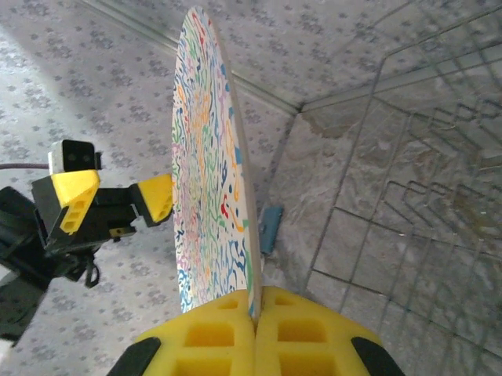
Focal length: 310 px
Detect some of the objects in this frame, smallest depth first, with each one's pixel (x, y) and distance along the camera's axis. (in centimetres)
- metal wire rack: [420, 182]; 40.1 cm
- blue plastic object: [269, 225]; 69.1 cm

